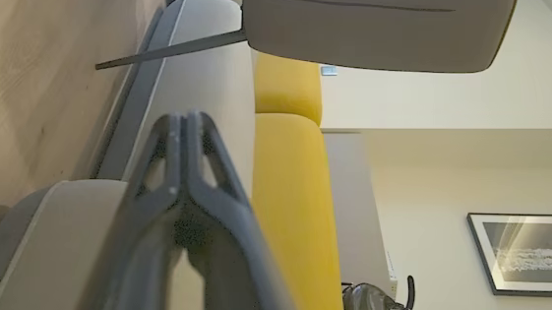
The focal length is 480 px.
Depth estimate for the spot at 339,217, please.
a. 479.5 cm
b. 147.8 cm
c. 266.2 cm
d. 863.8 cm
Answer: c.
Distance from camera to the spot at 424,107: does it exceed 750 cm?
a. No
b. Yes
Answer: a.
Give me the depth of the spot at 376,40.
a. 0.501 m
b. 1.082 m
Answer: b.
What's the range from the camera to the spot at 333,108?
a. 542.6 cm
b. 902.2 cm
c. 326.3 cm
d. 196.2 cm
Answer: c.
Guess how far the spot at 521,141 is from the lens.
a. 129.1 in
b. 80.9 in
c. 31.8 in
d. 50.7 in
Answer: a.
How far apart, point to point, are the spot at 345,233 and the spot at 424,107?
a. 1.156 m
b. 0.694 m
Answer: a.
